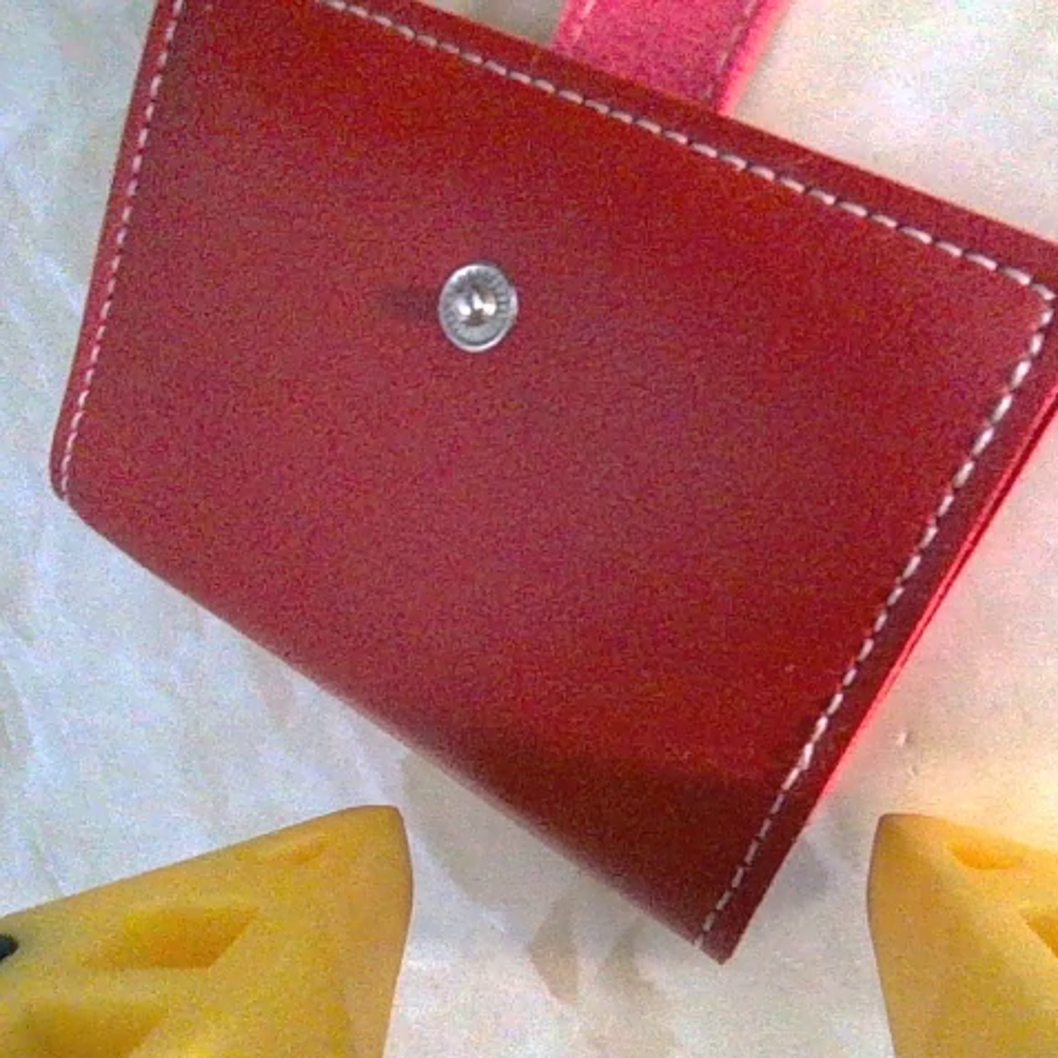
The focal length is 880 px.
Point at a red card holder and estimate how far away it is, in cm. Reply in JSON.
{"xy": [619, 555], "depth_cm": 8.5}
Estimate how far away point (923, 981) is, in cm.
7.9
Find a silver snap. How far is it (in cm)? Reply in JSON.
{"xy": [477, 309], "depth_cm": 8.6}
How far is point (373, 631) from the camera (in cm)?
9.6
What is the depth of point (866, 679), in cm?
7.7
